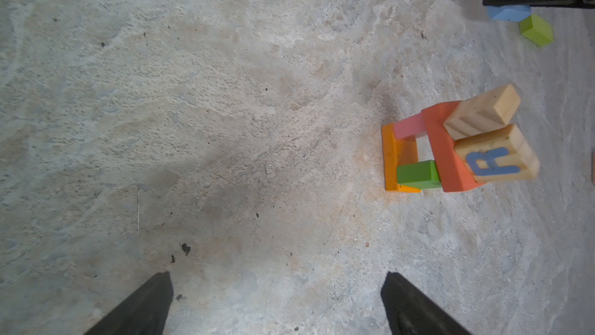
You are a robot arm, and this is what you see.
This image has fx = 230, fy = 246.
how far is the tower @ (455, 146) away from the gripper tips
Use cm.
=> 15.1cm
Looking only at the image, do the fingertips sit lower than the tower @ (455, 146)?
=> yes
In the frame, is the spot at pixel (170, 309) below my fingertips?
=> yes
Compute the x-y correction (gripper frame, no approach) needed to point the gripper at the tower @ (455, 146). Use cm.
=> 12.6cm to the right, then 2.2cm up
